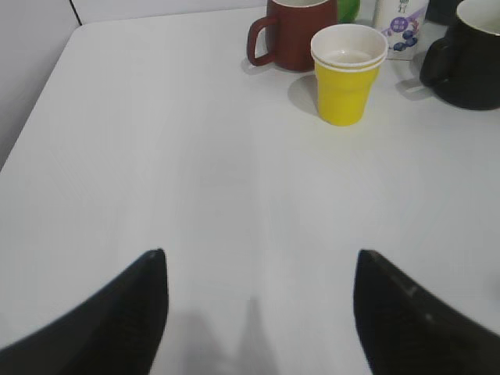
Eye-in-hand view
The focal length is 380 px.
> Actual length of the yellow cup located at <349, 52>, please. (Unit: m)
0.100 m or so.
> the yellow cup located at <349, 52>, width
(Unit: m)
Around 0.056 m across.
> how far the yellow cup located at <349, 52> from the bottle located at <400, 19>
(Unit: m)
Just about 0.096 m.
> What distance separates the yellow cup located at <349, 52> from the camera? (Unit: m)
The depth is 0.402 m.
